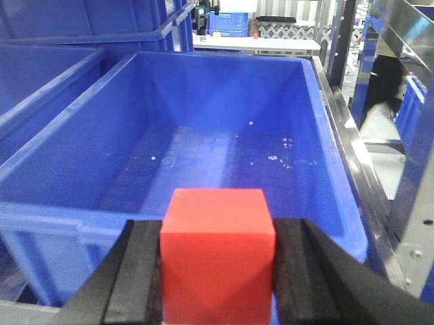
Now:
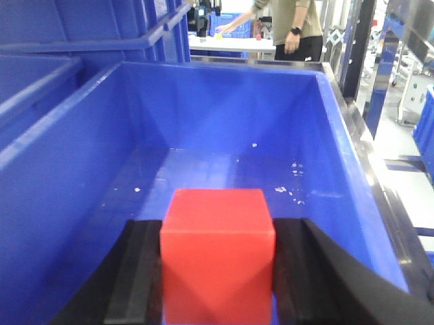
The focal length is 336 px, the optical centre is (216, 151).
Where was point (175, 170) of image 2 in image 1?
[184, 144]
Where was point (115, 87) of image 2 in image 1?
[134, 73]
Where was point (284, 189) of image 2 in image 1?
[276, 158]
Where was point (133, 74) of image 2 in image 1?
[148, 62]
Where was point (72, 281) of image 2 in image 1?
hidden
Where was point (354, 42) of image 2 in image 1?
[339, 37]
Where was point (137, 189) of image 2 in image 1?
[153, 158]
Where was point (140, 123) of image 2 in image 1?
[153, 105]
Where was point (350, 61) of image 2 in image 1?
[336, 54]
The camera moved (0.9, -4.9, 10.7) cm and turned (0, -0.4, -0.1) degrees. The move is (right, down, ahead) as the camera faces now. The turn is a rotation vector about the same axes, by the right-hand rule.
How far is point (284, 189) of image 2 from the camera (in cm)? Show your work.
In image 1: (276, 158)
Lens distortion: small
With the camera's turn undone = (276, 158) rotated by (0, 0.4, 0.1) degrees = (278, 158)
Parallax in y = 158 - 189 = -31 px
Pixels from centre = 158 - 151 = 7 px
Depth = (focal length × move down - pixels from centre × move ahead) / parallax = (336 × (-4.9) - 7 × 10.7) / (-31) = (-1646.4 - 74.9) / (-31) = -1721.3 / (-31) = 55.5 cm
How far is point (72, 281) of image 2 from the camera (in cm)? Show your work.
In image 1: hidden, so can't triangulate
Depth ≈ 40.5 cm
